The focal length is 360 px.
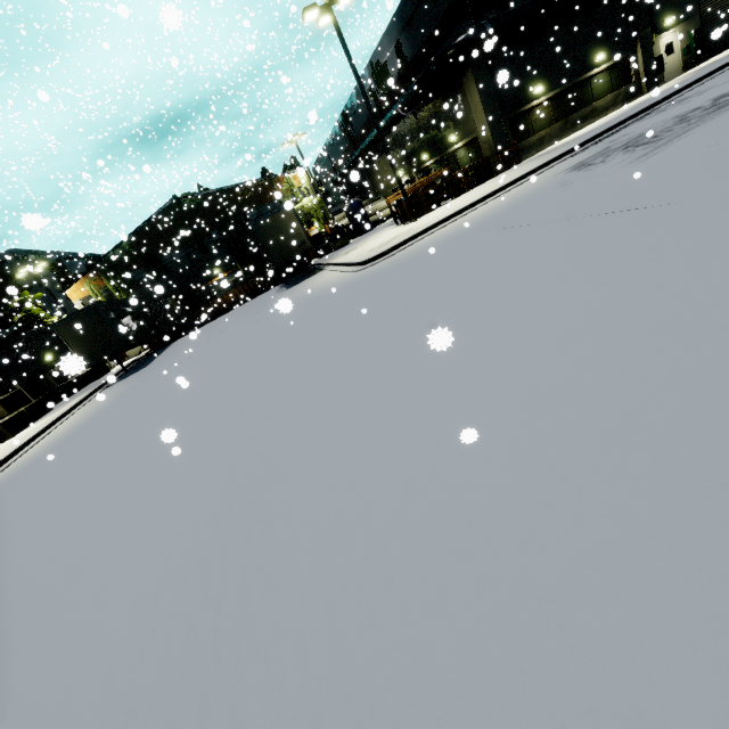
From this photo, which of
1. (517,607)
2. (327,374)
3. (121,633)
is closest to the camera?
(517,607)

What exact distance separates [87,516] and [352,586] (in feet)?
17.4

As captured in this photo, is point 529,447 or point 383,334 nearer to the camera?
point 529,447

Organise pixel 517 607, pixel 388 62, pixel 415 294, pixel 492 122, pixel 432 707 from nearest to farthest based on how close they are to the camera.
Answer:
1. pixel 432 707
2. pixel 517 607
3. pixel 415 294
4. pixel 492 122
5. pixel 388 62

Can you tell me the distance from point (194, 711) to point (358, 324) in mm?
6528

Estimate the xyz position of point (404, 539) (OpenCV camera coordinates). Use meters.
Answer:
(0.28, 1.20, 2.51)

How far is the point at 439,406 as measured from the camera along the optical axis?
12.2 ft

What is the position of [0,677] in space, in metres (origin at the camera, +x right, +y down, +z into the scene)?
(-3.22, 2.76, 3.22)

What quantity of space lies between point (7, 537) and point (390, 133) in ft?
114

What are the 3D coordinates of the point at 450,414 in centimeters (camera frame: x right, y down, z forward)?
(83, 48, 352)

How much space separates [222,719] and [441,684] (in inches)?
50.4

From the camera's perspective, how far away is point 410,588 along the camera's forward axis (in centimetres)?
219

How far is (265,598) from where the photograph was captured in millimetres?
2621

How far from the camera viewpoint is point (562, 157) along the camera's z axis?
1562 centimetres

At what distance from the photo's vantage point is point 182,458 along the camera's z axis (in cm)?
583

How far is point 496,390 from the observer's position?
352 centimetres

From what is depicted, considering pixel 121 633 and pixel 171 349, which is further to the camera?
pixel 171 349

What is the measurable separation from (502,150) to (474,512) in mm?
22751

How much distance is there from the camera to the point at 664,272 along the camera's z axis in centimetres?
394

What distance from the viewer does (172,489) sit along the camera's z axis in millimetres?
4988

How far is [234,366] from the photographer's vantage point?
10102 mm

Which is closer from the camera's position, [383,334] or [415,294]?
[383,334]

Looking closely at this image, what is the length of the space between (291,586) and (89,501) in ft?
17.7
